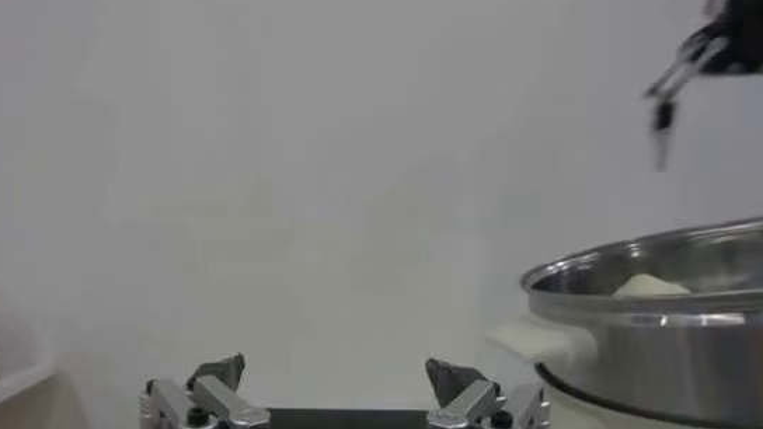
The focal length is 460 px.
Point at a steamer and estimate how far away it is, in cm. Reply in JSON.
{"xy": [654, 330], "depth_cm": 26.9}
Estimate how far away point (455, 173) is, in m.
0.689
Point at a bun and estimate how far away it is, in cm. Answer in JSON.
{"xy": [650, 283], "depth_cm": 41.3}
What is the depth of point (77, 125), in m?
0.677
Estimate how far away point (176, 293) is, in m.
0.699
